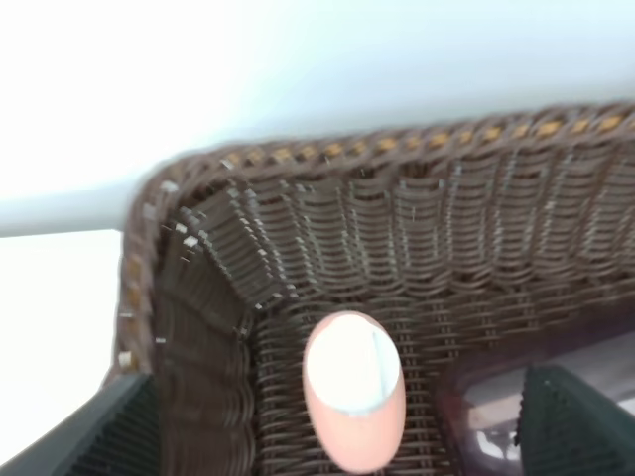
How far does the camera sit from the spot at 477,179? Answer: 246 millimetres
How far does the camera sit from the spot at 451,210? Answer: 261 millimetres
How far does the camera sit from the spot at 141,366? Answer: 211 millimetres
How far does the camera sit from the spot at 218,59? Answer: 273 millimetres
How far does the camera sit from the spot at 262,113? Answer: 301 millimetres
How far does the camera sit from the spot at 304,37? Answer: 265 millimetres
